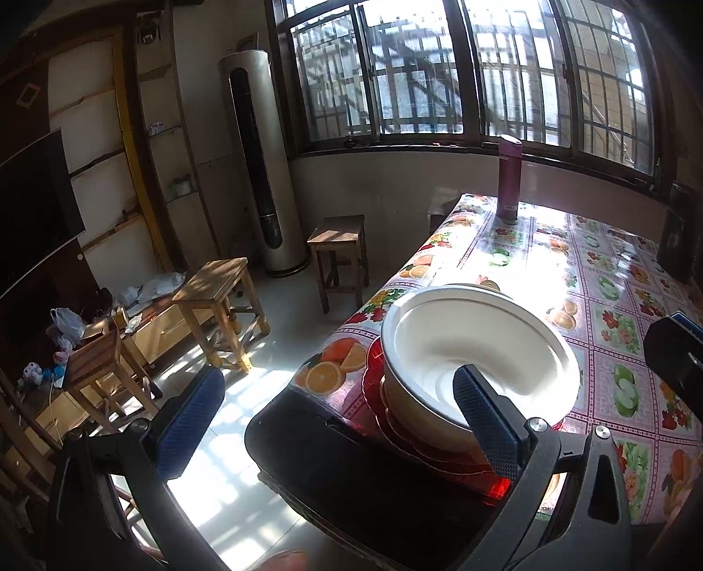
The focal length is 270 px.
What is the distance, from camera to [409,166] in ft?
4.749

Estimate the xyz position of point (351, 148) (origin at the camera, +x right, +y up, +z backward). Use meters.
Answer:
(0.092, 0.921, -1.621)

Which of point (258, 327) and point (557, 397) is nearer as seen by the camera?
point (557, 397)

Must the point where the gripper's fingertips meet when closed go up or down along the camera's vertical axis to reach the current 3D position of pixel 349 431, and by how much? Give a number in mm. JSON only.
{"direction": "down", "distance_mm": 97}

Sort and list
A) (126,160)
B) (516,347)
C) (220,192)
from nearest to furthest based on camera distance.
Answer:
(516,347), (126,160), (220,192)

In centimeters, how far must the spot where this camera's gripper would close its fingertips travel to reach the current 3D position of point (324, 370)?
17.0

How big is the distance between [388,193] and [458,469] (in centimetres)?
166.3

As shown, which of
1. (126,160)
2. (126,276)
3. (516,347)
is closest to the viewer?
(516,347)

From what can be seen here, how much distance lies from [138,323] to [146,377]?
30.6cm

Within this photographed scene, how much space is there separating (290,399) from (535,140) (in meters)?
1.671

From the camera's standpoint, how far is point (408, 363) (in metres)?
0.183

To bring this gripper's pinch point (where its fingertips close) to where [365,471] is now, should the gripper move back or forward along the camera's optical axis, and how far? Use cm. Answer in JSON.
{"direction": "forward", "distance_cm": 5.9}

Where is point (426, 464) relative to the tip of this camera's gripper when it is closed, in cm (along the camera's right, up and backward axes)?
(6.2, -8.8, -2.2)

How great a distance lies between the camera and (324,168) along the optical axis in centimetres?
178.6

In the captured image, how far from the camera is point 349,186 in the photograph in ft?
5.747

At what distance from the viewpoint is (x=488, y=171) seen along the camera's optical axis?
1.182 m

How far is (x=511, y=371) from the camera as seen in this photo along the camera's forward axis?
0.611 feet

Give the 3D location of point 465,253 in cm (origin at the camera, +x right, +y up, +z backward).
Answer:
(24.3, 6.6, -47.3)

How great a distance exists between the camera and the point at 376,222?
1.786 m

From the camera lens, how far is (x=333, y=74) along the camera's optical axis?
1.480 meters

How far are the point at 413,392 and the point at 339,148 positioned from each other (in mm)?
1900

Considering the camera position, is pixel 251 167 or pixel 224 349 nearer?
pixel 224 349

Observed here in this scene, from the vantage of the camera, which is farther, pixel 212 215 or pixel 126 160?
pixel 212 215

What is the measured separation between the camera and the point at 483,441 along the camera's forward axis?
0.244 ft

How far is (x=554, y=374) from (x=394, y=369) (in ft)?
0.425

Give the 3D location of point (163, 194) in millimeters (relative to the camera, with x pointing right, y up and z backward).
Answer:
(-1136, 607, -1427)

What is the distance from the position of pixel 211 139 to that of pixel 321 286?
1277 mm
